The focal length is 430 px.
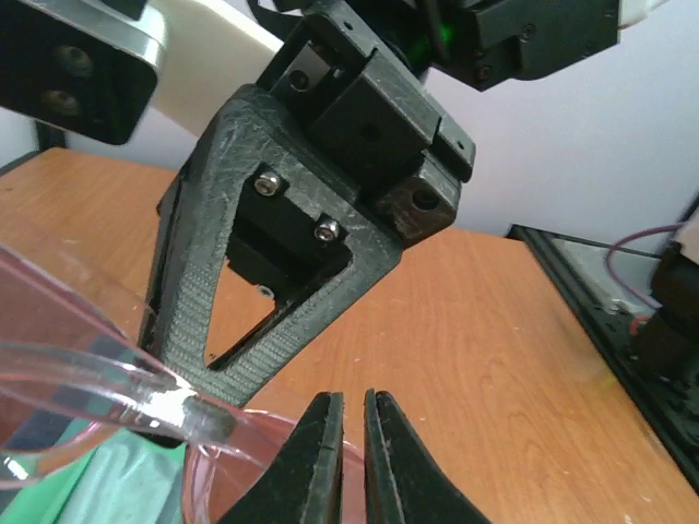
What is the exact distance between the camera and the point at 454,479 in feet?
0.997

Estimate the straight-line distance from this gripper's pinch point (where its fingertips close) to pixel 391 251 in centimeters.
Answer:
5.4

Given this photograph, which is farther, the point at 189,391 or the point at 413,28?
the point at 413,28

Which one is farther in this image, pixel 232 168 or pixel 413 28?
pixel 413 28

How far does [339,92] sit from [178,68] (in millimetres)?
55

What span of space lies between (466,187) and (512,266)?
15.5 centimetres

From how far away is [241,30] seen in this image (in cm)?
12.5

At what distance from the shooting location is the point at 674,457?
1.202ft

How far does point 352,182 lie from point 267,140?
2.9 cm

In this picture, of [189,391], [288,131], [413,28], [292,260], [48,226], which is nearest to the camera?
[189,391]

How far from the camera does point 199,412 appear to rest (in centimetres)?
9.2

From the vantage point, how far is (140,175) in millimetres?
577

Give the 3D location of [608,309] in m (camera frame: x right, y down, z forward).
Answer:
(0.332, 0.058, 0.535)

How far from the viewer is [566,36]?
0.176 metres

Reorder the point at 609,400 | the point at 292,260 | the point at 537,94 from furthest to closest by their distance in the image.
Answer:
the point at 537,94
the point at 609,400
the point at 292,260

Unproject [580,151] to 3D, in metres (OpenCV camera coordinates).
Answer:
(0.362, -0.173, 0.653)

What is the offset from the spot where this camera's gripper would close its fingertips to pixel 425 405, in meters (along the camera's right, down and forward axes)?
(0.065, 0.084, 0.261)

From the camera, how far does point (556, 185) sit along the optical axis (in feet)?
2.236

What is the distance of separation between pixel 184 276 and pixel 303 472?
0.056 metres

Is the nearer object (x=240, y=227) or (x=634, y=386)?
(x=240, y=227)

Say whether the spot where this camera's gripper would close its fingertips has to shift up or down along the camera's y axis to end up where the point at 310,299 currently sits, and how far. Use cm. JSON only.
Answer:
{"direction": "up", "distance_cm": 2.5}

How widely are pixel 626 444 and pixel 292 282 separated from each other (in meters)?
0.377

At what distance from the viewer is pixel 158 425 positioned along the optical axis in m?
0.086

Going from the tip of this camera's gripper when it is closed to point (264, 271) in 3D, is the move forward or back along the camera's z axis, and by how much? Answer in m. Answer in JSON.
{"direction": "forward", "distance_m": 0.045}

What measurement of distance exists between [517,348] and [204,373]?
1.357 ft

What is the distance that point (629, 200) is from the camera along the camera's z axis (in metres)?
0.700

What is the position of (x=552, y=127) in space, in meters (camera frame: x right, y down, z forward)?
(0.308, -0.203, 0.633)
